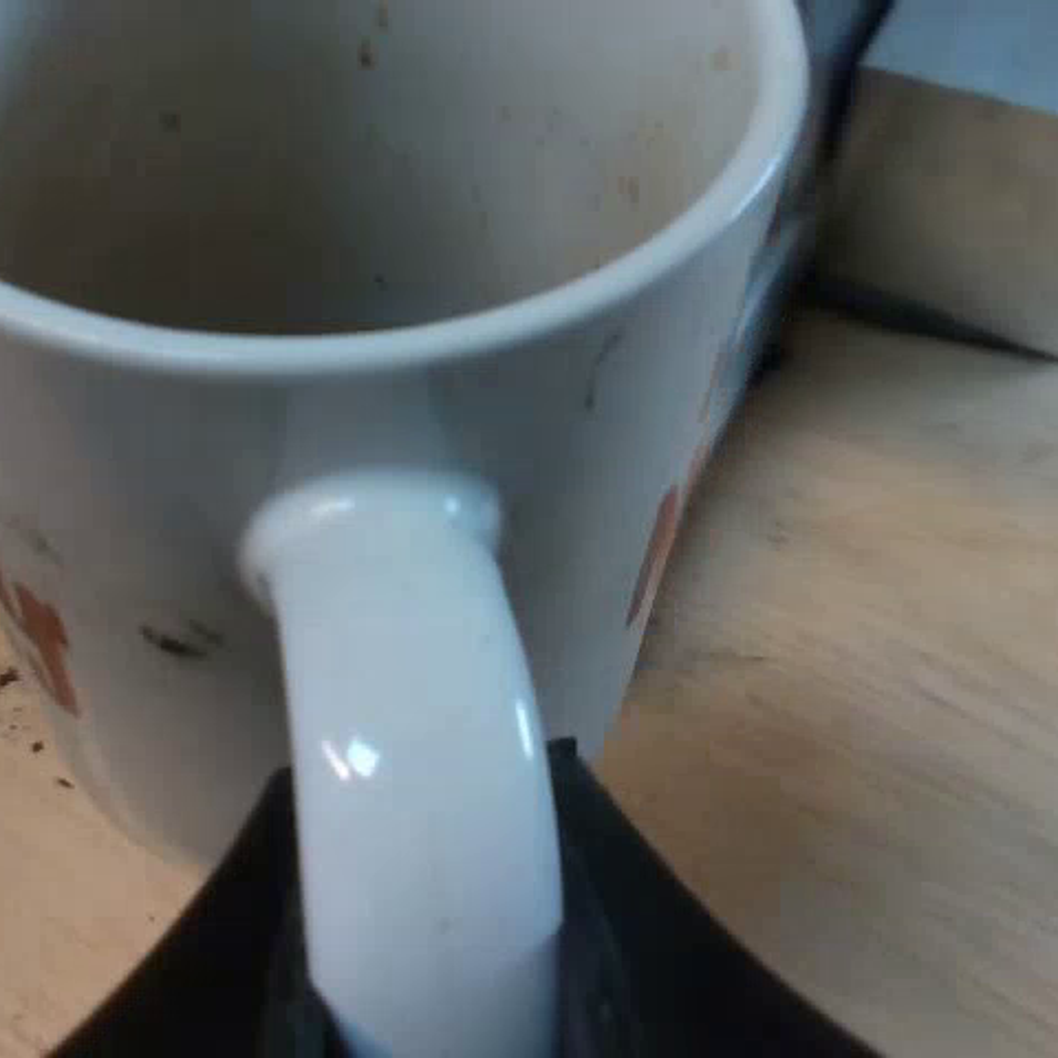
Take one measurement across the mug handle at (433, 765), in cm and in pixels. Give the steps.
Actual size ≈ 1.6 cm
Opposite edges: (296, 788), (544, 748)
Apparent size = √((544 - 296)² + (788 - 748)²) = 251 px
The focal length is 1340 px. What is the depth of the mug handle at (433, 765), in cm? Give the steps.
Distance from the camera = focal length · actual size / apparent size = 1340 · 1.6 / 251 = 8.5 cm
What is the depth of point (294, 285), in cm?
18.0
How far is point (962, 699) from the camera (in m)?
0.338
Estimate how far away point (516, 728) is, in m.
0.087
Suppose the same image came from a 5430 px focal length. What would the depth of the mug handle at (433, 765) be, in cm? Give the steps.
Distance from the camera = focal length · actual size / apparent size = 5430 · 1.6 / 251 = 34.6 cm
